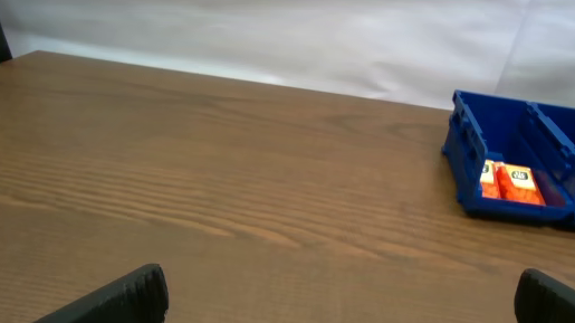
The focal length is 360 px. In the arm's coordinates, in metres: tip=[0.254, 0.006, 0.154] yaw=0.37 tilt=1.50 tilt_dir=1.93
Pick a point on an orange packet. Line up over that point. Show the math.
Orange packet: pixel (518, 189)
Going straight down, the gripper lands: below the picture
Offset right in the picture ≈ 0.193 m
Offset up in the picture ≈ 0.250 m
Picture right, in the arm's axes = (cos(yaw), sin(yaw)) = (cos(0.37), sin(0.37)) = (0.932, 0.362)
Picture up, in the arm's axes = (-sin(yaw), cos(yaw)) = (-0.362, 0.932)
Move = offset right × picture right + offset up × picture up = 0.193 × (0.932, 0.362) + 0.250 × (-0.362, 0.932) = (0.089, 0.303) m
Goal = tip + move = (0.254, 0.006) + (0.089, 0.303) = (0.343, 0.309) m
Length of the move = √(0.089² + 0.303²) = 0.316 m
Lined up to begin with (within 0.02 m)? 0.316 ≥ 0.02, so no
